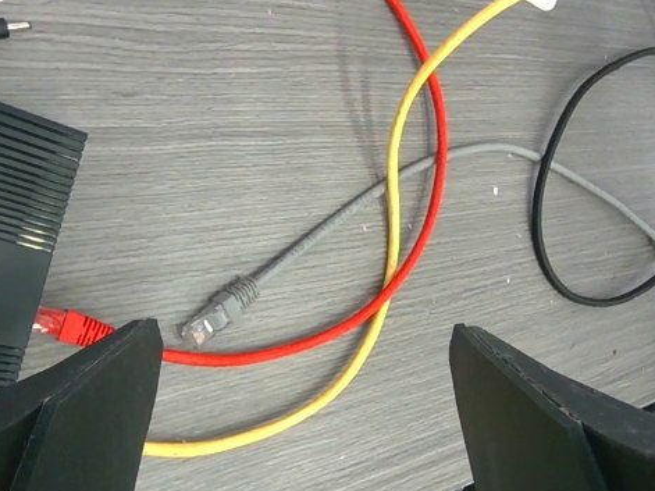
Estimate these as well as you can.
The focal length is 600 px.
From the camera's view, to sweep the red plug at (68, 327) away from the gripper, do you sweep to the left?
Yes
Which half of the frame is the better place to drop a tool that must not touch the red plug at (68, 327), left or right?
Right
